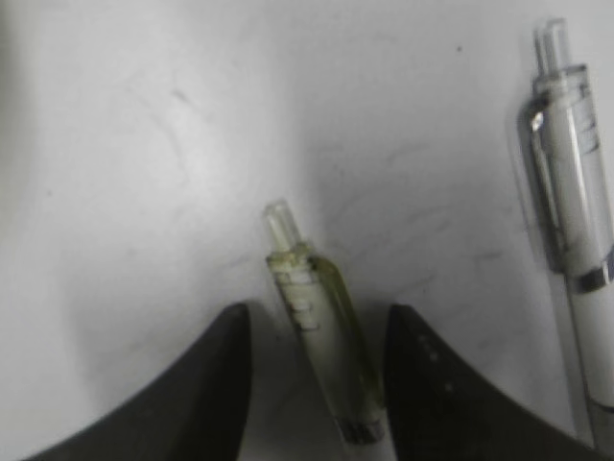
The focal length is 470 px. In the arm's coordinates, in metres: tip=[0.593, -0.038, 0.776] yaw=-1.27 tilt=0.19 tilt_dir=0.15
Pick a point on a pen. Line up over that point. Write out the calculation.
Pen: pixel (321, 330)
Where the gripper would land: (315, 337)
Gap right in the image: about 0.001 m
Gap up in the image: about 0.005 m
Image right, in the arm's axes = (cos(yaw), sin(yaw)) = (cos(-1.27), sin(-1.27)) = (0.296, -0.955)
Image up, in the arm's axes = (-sin(yaw), cos(yaw)) = (0.955, 0.296)
Move = gap right * image right + gap up * image up = 0.001 * (0.296, -0.955) + 0.005 * (0.955, 0.296) = (0.005, 0.001) m
Goal = tip + move = (0.593, -0.038) + (0.005, 0.001) = (0.598, -0.037) m
Distance to move = sqrt(0.005^2 + 0.001^2) = 0.005 m
Lined up before moving (within 0.02 m)? 0.005 < 0.02, so yes
